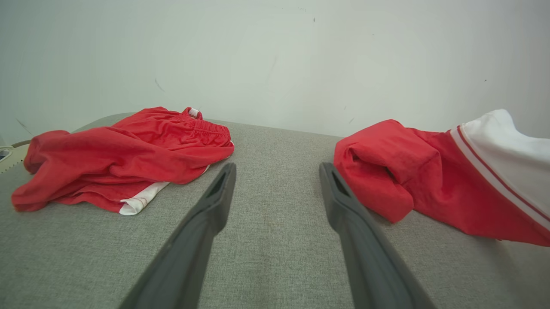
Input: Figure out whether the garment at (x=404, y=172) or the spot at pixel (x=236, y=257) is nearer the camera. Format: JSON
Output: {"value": "spot at pixel (x=236, y=257)"}
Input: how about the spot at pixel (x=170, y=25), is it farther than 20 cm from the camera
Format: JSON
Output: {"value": true}
